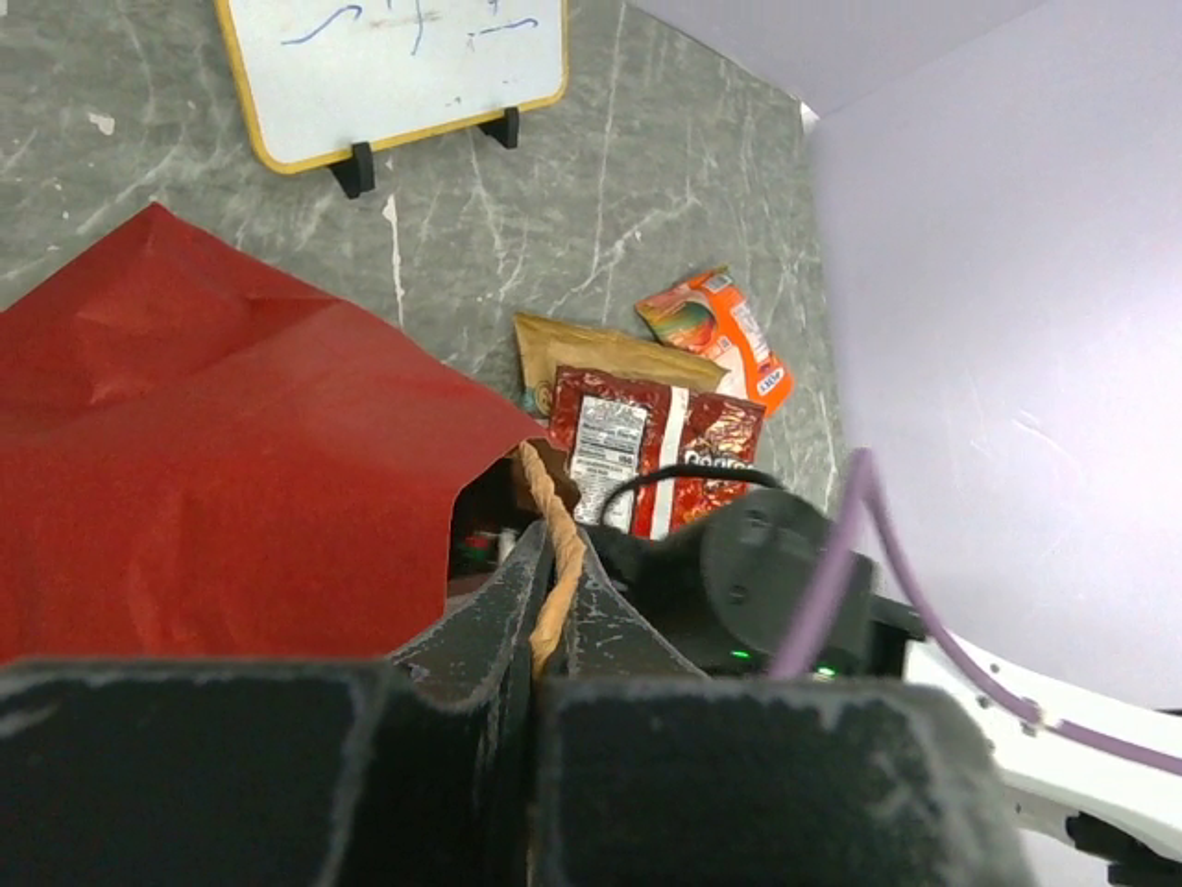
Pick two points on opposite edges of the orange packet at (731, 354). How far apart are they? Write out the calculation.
Actual size ≈ 16.9 cm
Edge pixels: (676, 284), (774, 409)
Size in the image = √((774 − 676)² + (409 − 284)²) = 159 px
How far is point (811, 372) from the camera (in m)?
0.881
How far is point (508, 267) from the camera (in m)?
0.593
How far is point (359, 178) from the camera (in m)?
0.484
